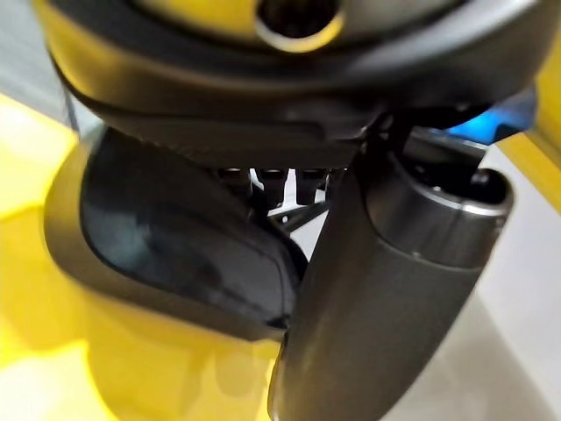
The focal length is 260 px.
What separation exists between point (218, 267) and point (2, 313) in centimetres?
8.2

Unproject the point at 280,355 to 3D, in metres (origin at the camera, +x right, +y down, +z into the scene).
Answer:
(-0.004, 0.046, 0.093)

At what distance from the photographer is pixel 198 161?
80 millimetres

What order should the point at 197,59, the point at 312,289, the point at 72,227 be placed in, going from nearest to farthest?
1. the point at 197,59
2. the point at 312,289
3. the point at 72,227

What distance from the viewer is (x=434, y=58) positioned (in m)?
0.042

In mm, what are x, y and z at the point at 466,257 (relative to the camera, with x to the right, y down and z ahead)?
(34, 7, 52)

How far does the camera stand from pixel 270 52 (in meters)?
0.043

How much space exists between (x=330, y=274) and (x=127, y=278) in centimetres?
9.0

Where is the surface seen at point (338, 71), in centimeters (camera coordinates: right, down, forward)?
(0.8, -2.5, 4.4)

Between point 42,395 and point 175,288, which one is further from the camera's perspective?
point 175,288

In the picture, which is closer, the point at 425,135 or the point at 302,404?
the point at 425,135

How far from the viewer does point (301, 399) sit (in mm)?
81

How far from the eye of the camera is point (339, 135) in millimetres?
57

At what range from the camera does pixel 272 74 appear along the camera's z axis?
0.044 meters

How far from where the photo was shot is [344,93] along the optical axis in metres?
0.047

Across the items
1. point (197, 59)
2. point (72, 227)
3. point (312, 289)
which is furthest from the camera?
point (72, 227)

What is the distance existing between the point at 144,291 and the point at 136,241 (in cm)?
2.2

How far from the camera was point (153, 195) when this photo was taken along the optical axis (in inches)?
5.11

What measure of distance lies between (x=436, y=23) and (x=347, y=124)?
20mm

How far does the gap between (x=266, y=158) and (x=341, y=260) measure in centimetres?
3.5

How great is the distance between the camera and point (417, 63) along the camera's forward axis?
4.3 centimetres

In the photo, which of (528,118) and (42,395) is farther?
(42,395)

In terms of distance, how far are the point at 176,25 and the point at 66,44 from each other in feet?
0.064
